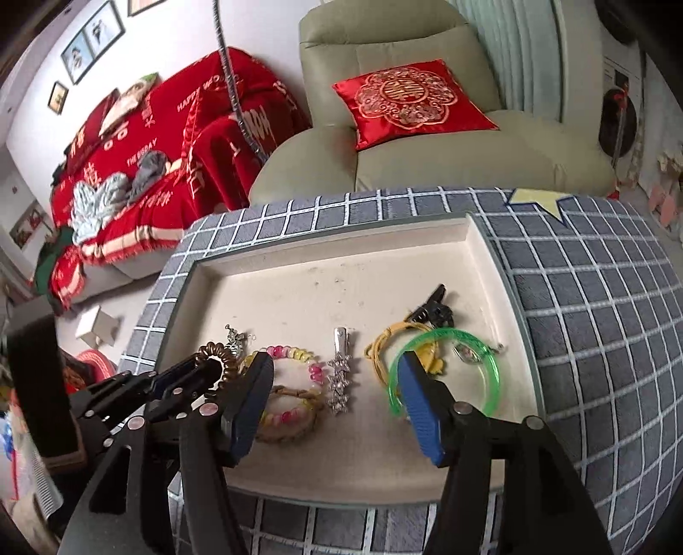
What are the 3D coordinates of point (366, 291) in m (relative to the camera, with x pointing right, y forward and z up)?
(0.027, 0.221, 0.000)

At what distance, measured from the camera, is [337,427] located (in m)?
0.161

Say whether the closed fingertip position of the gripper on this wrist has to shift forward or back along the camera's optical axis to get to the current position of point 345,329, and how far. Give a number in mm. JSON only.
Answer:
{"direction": "forward", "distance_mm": 65}

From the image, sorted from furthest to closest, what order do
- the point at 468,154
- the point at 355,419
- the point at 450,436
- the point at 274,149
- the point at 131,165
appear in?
1. the point at 131,165
2. the point at 274,149
3. the point at 468,154
4. the point at 355,419
5. the point at 450,436

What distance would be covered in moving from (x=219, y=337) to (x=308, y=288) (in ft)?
0.323

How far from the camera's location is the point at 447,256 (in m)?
0.222

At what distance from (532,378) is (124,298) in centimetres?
194.1

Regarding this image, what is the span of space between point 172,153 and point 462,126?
141.2 cm

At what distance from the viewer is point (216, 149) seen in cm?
63.0

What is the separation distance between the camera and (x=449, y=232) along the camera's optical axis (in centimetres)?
22.1

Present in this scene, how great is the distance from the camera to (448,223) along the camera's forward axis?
8.38 inches

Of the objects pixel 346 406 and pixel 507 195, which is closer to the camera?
pixel 346 406

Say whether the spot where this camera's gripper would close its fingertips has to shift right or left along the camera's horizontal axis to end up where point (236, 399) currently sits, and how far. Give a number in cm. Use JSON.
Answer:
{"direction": "left", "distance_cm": 3.6}

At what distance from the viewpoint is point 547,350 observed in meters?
0.148

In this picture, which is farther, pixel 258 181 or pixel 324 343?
pixel 258 181

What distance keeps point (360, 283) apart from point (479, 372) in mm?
123

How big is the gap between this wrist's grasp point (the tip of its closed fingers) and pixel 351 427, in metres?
0.062

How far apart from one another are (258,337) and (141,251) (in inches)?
43.12

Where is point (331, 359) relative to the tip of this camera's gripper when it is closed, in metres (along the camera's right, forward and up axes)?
(-0.003, 0.060, -0.014)

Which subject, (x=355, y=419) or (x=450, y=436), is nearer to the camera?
(x=450, y=436)

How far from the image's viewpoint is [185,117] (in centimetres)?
100.1

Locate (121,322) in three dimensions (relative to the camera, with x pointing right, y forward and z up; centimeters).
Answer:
(-130.0, 120.6, -19.1)

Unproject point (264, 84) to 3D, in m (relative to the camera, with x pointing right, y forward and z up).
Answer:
(-0.345, 0.961, 1.020)

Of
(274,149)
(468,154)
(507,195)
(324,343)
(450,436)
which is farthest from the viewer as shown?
(274,149)

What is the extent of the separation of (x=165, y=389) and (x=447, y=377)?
0.190 metres

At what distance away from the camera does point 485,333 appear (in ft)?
0.566

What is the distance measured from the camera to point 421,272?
0.721 feet
